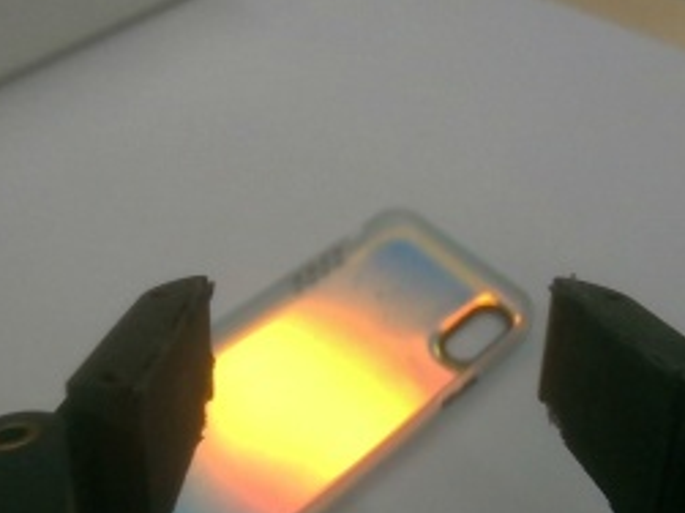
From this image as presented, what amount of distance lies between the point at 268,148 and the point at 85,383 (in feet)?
0.70

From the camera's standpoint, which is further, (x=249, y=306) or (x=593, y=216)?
(x=593, y=216)

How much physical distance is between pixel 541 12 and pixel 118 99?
0.23m

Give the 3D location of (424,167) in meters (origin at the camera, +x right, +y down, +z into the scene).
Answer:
(0.035, -0.038, 0.259)

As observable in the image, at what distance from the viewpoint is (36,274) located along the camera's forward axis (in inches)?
8.97

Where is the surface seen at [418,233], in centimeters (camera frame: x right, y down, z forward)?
(3.0, -0.9, 23.6)

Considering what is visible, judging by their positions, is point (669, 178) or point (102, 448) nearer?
point (102, 448)

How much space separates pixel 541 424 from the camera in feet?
0.60

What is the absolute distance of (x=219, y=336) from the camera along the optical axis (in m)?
0.21

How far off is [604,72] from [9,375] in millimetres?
294

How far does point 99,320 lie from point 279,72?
0.16 meters

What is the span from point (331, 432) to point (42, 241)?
5.67 inches

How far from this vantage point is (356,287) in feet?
0.72

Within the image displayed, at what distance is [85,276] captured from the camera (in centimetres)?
22.7

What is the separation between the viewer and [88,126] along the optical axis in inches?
11.09

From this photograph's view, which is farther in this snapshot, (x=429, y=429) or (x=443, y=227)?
(x=443, y=227)

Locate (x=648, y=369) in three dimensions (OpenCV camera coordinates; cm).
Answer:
(3.8, 1.4, 7.5)

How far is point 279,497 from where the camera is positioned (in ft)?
0.57

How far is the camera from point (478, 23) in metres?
0.33

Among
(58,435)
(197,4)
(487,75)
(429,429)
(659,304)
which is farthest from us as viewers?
(197,4)

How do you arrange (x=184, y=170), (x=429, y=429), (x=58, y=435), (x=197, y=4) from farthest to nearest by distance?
1. (x=197, y=4)
2. (x=184, y=170)
3. (x=429, y=429)
4. (x=58, y=435)

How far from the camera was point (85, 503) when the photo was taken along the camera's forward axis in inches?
2.66

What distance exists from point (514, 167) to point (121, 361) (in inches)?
8.56
